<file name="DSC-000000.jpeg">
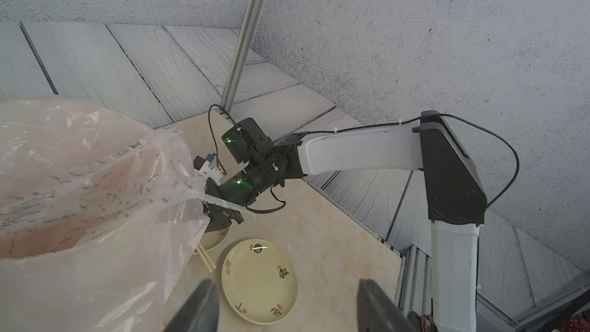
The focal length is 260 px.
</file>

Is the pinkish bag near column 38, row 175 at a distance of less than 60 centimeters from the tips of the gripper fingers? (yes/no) Yes.
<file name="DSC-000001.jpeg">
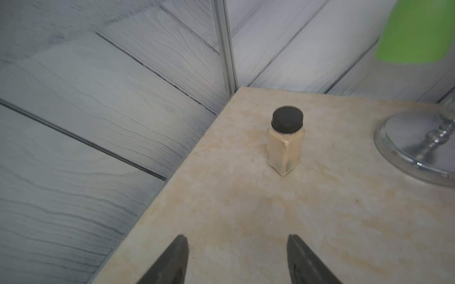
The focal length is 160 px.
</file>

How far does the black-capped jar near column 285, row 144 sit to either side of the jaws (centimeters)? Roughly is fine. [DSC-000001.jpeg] right 7
